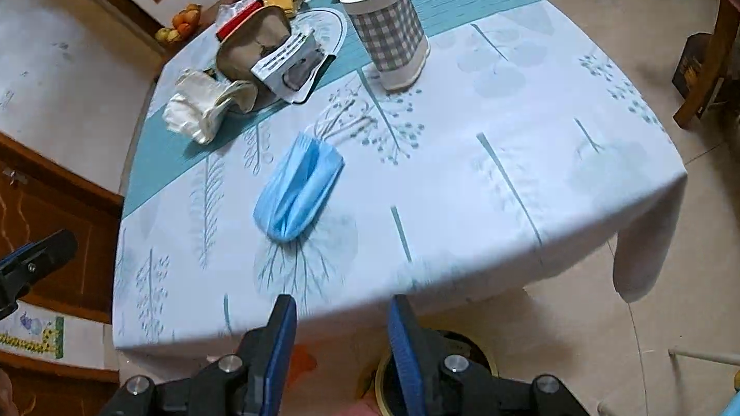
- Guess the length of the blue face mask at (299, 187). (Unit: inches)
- Somewhere around 3.5 inches.
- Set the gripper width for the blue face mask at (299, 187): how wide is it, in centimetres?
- Approximately 4.8 centimetres.
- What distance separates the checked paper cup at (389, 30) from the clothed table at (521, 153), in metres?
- The distance is about 0.135 metres.
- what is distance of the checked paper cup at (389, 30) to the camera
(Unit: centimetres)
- About 21.1 centimetres from the camera.
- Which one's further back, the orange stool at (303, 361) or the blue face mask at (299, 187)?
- The orange stool is more distant.
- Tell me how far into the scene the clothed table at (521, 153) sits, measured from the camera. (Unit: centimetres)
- Somewhere near 19.0 centimetres.
